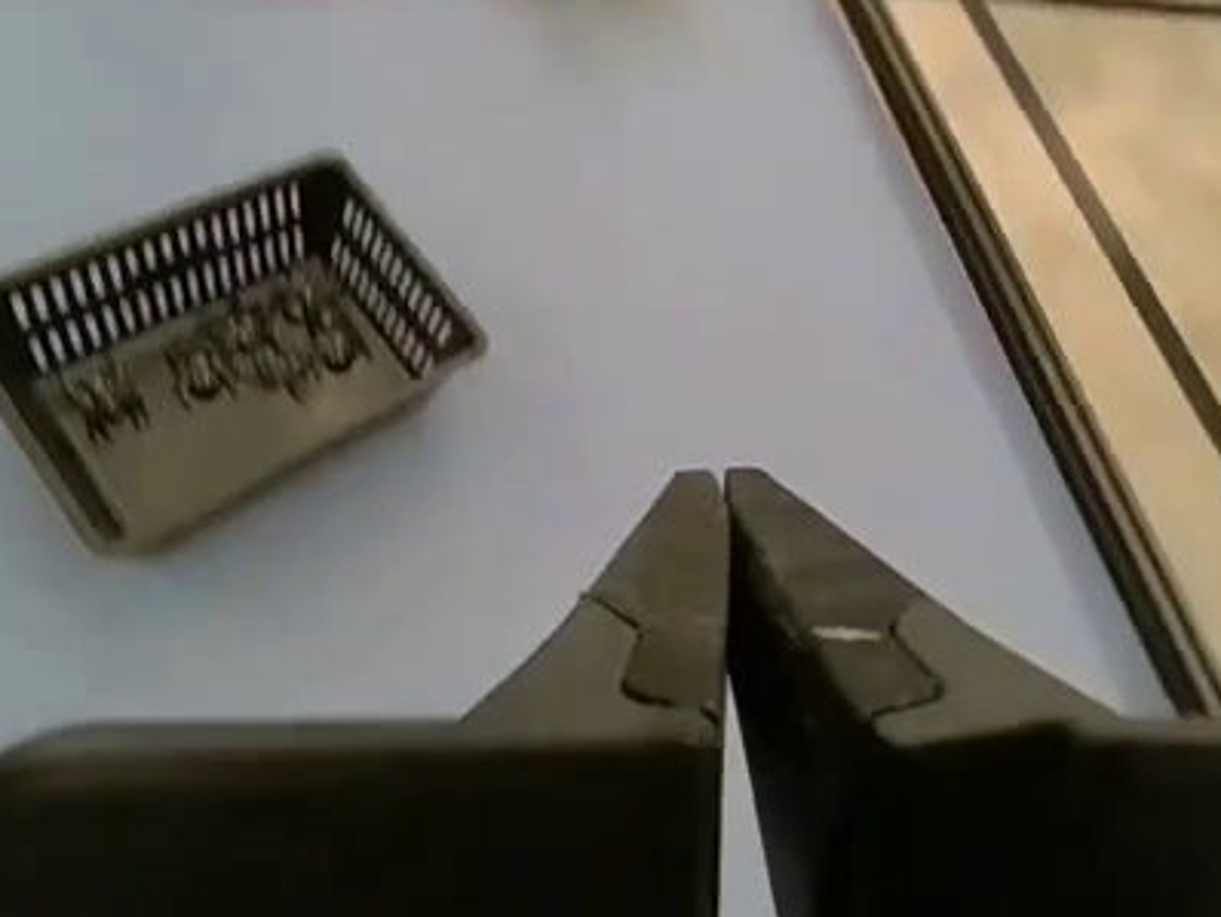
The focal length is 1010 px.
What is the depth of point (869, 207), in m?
0.57
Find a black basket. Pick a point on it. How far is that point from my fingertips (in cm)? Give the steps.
Where the fingertips would meet: pixel (717, 538), depth: about 10.9 cm
Black basket: pixel (228, 335), depth: about 41.2 cm
Forward = object depth - fingertip depth = 41.2 - 10.9 = 30.3 cm
Right of the fingertips: about -17.2 cm
Down from the fingertips: about -3.2 cm
Straight-line distance = sqrt(forward^2 + right^2 + down^2) = sqrt(30.3^2 + (-17.2)^2 + (-3.2)^2) = 35.0 cm
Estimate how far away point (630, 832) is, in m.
0.04
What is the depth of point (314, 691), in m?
0.36
